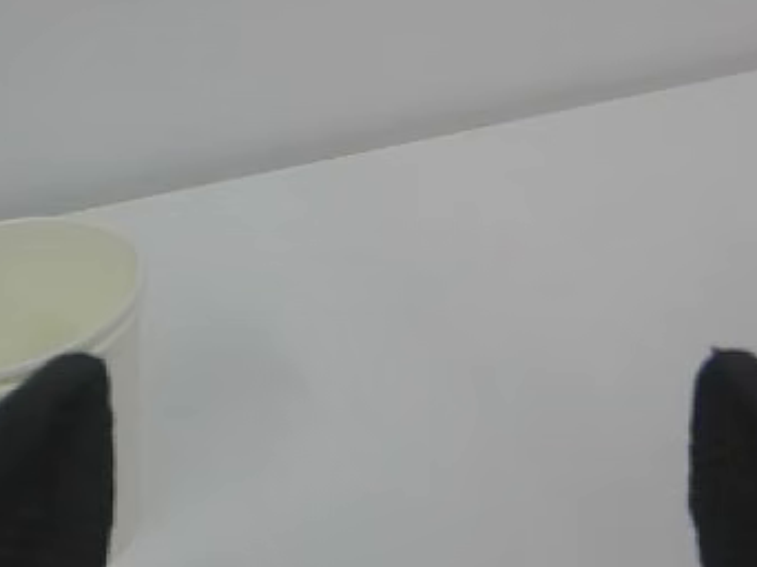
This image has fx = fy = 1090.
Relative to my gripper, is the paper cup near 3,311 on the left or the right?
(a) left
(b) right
a

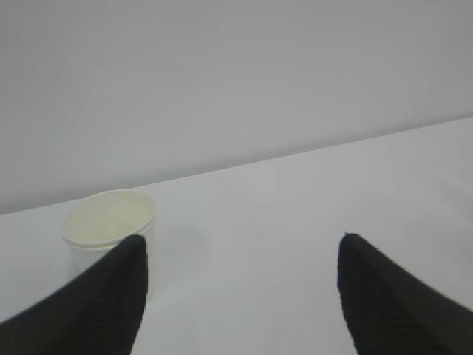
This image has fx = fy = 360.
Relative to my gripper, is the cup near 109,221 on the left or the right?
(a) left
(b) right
a

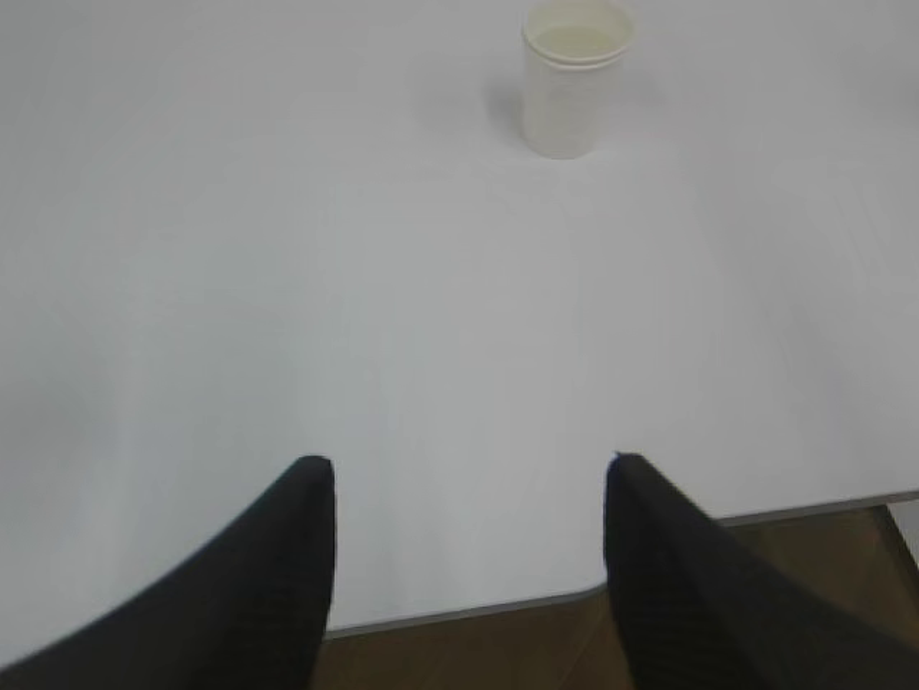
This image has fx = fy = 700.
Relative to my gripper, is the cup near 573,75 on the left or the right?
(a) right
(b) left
a

